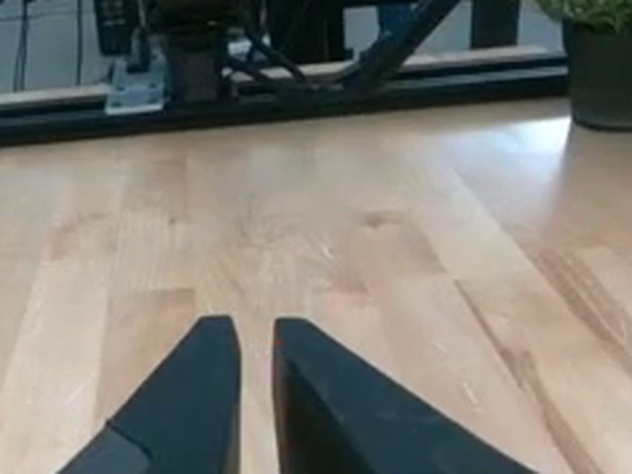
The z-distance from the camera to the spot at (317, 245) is 53.0 centimeters.
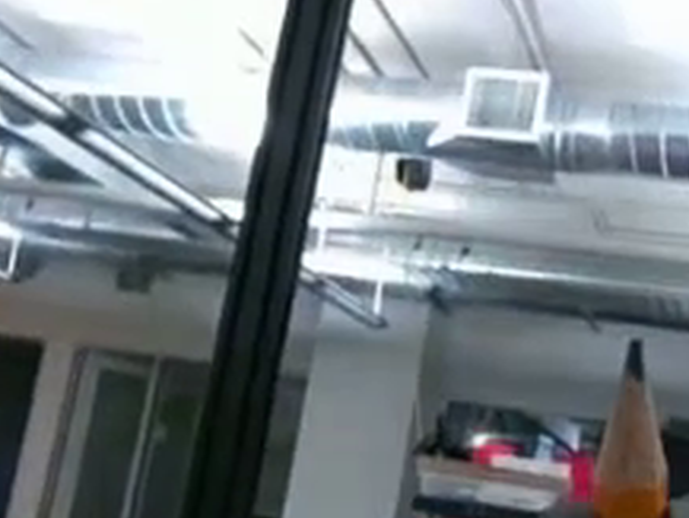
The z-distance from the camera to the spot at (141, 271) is 575.8 centimeters.
